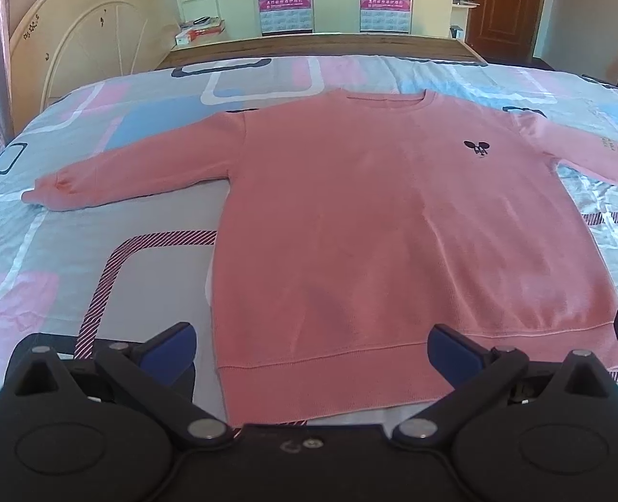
Question: Give the range difference of the point at (42, 173) relative to the bed at pixel (34, 252). Give it in cm. Reply in plain English.
Answer: Subtracting the depth of the bed at pixel (34, 252) from that of the point at (42, 173) gives 12.1 cm.

Question: Give the range difference of the pink sweatshirt at pixel (399, 223) relative to the point at (522, 310). Give it in cm. Reply in plain English.
Answer: Subtracting the depth of the point at (522, 310) from that of the pink sweatshirt at pixel (399, 223) gives 9.0 cm.

Question: Give the range difference of the point at (116, 36) relative to the point at (442, 64). Give it in cm. Reply in plain English.
Answer: Subtracting the depth of the point at (442, 64) from that of the point at (116, 36) gives 59.4 cm.

Question: Give the range difference of the point at (318, 84) relative to the point at (613, 318). Give it in cm. Reply in plain English.
Answer: Subtracting the depth of the point at (613, 318) from that of the point at (318, 84) gives 39.4 cm.

Question: Give me the range from the camera to the point at (266, 213). Give it in cm. Reply in plain English.
Answer: The distance between the camera and the point at (266, 213) comes out to 44.8 cm.

Question: distance from the pink sweatshirt at pixel (399, 223) to the bed at pixel (34, 252) (cm)? Reply in plain English.
Answer: The bed at pixel (34, 252) lies at a distance from the pink sweatshirt at pixel (399, 223) of about 52.2 cm.

